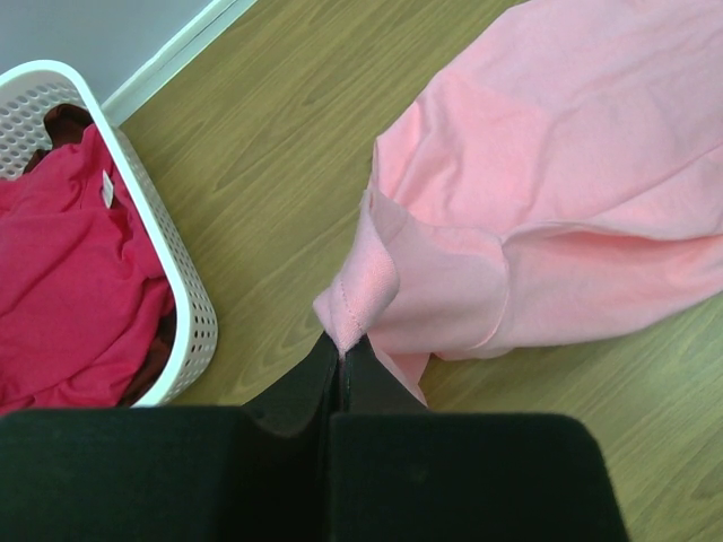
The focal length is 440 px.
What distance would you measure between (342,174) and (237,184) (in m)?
0.106

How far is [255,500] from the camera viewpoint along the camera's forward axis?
1.60 inches

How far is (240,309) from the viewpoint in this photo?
404 mm

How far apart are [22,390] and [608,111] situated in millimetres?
549

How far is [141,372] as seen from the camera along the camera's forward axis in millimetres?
377

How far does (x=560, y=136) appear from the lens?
0.361m

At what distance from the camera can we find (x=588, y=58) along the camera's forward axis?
0.373 meters

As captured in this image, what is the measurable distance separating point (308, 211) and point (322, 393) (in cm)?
33.6

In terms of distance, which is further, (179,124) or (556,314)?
(179,124)

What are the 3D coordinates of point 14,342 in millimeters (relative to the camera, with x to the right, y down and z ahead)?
(-306, 57, 382)

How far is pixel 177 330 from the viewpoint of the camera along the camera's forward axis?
0.317 m

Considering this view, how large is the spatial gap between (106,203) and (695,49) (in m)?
0.525

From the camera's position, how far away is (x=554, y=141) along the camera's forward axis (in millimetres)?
360

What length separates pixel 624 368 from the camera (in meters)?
0.328

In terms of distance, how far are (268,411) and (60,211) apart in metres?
0.424

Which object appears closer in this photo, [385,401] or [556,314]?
[385,401]

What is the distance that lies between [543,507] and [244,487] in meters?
0.023

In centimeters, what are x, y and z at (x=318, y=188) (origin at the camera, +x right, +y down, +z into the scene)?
(-4.4, -8.3, 41.1)

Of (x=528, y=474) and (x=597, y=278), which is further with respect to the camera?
(x=597, y=278)

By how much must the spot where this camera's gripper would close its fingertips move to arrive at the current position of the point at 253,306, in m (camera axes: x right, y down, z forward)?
(-0.095, 0.010, 0.253)

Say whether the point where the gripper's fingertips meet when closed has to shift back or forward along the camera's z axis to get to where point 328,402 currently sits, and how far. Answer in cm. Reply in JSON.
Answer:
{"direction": "back", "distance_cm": 6.6}

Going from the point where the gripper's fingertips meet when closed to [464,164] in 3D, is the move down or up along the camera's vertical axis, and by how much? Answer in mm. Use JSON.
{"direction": "up", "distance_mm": 110}

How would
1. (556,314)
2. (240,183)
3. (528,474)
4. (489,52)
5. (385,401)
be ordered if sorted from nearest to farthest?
(528,474) → (385,401) → (556,314) → (489,52) → (240,183)

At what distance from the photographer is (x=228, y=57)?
46.5 centimetres

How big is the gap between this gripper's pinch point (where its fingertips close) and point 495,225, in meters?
0.232

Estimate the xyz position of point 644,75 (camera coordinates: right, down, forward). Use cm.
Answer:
(23.2, -16.8, 36.3)

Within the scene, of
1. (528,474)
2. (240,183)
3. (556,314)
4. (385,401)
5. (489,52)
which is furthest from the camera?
(240,183)
